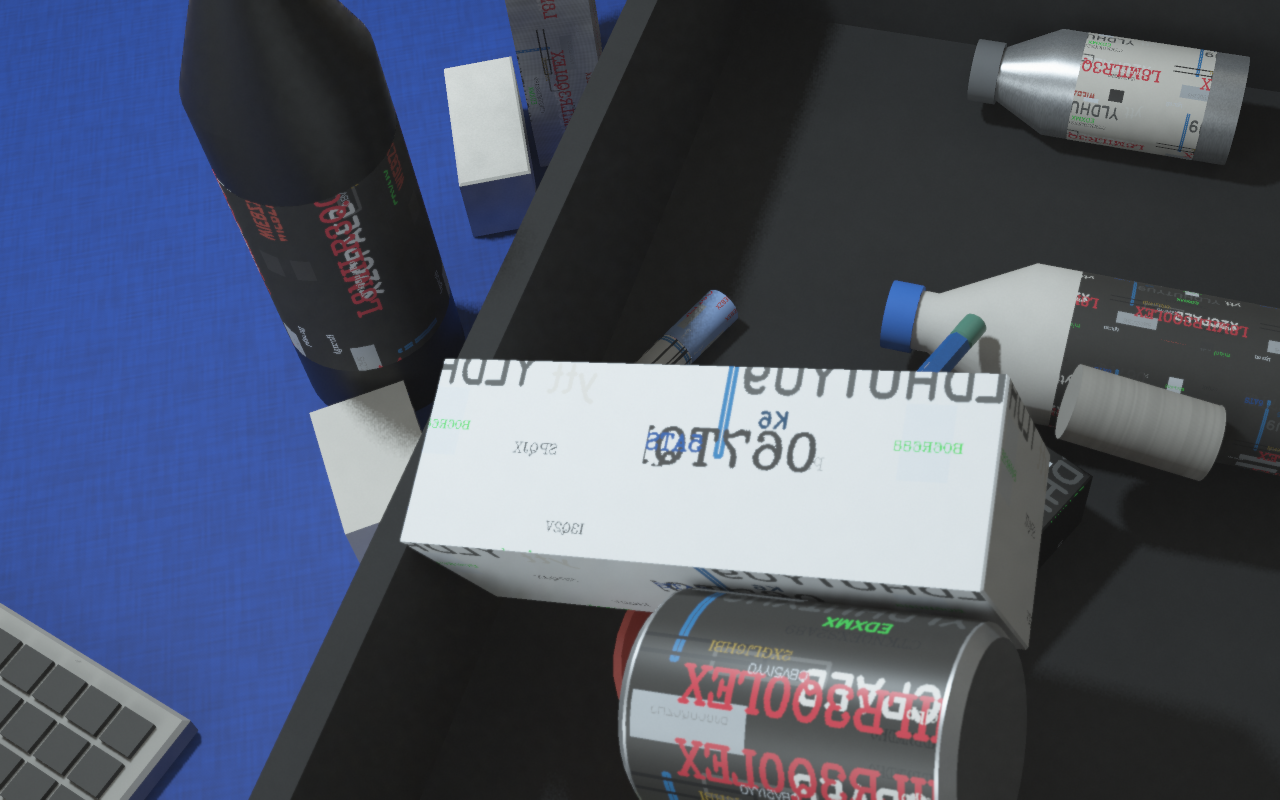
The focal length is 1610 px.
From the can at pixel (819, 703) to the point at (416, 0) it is 56.6 cm.
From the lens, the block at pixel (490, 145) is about 78.1 cm away.
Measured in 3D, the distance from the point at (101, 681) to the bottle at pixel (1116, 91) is 52.3 cm.
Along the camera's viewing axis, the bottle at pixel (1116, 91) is 75.2 cm out.
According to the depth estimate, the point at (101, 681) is 66.6 cm from the camera.
